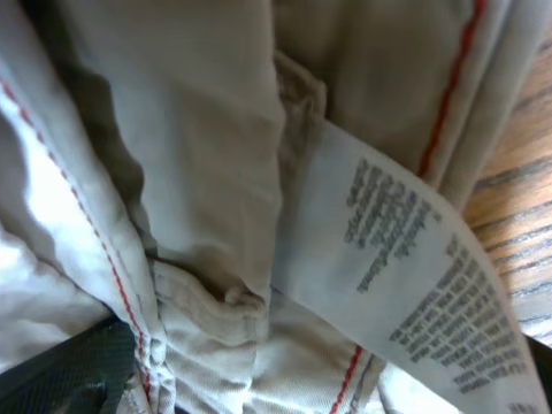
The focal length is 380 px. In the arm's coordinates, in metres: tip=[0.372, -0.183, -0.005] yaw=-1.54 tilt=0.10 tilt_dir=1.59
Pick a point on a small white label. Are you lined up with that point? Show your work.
Small white label: at (384, 266)
Going straight down, the gripper lands at: (309, 340)
Gap right in the picture ≈ 0.015 m
Gap up in the picture ≈ 0.033 m
Picture right, in the arm's axes = (cos(yaw), sin(yaw)) = (cos(-1.54), sin(-1.54)) = (0.031, -1.000)
Picture up, in the arm's axes = (-sin(yaw), cos(yaw)) = (1.000, 0.031)
Move = gap right × picture right + gap up × picture up = 0.015 × (0.031, -1.000) + 0.033 × (1.000, 0.031) = (0.033, -0.014) m
Target = tip + move = (0.372, -0.183) + (0.033, -0.014) = (0.405, -0.197) m
Length of the move = √(0.033² + (-0.014)²) = 0.036 m
Lined up (within 0.02 m)? 0.036 ≥ 0.02, so no
